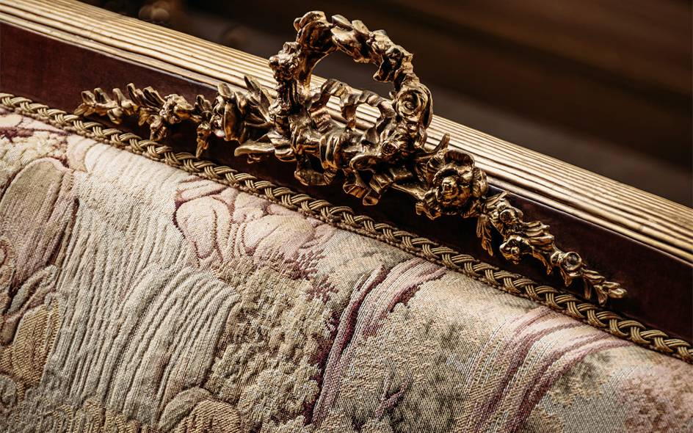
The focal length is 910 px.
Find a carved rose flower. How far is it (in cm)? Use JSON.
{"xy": [452, 185], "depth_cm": 36.3}
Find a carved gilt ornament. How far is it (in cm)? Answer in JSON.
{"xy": [348, 144], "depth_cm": 38.3}
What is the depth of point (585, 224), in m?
0.36
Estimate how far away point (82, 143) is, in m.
0.46
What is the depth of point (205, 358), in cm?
39.3
